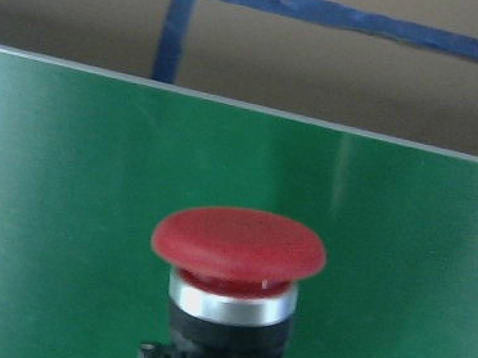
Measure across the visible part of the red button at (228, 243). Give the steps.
True size ≈ 4.2 cm
Edges: (156, 230), (324, 262)
Apparent size = √((324 - 156)² + (262 - 230)²) = 171 px
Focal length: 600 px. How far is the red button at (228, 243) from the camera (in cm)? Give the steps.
Depth = focal length × true size / apparent size = 600 × 4.2 / 171 = 14.7 cm
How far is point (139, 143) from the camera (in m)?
0.187
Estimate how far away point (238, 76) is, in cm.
25.0
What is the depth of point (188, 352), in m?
0.143
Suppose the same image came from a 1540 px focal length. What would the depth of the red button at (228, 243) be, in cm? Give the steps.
Depth = focal length × true size / apparent size = 1540 × 4.2 / 171 = 37.8 cm
